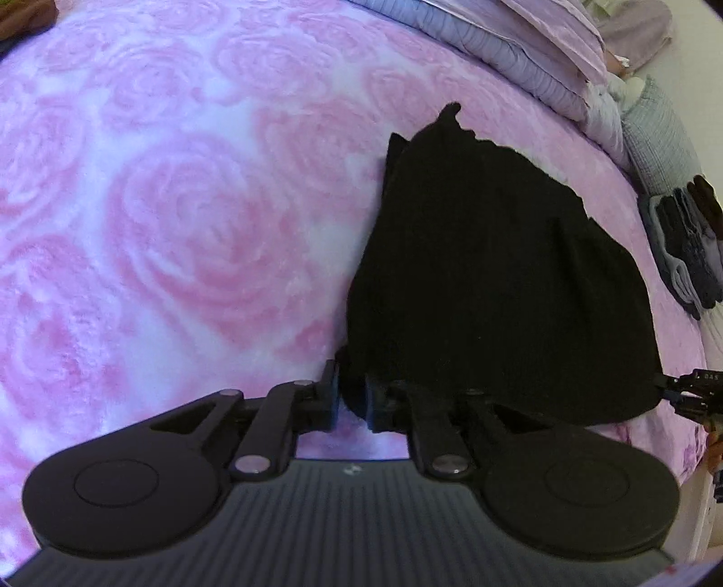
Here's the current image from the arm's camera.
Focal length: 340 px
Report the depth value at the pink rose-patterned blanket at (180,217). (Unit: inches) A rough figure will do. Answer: Approximately 6 in.
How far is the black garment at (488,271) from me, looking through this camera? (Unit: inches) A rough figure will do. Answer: Its depth is about 9 in.
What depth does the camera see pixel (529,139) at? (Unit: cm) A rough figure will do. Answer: Looks like 43 cm.
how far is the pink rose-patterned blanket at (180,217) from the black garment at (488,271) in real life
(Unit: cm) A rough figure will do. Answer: I'd say 20 cm.
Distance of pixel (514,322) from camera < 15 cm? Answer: No
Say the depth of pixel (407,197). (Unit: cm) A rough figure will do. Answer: It's roughly 21 cm from the lens.
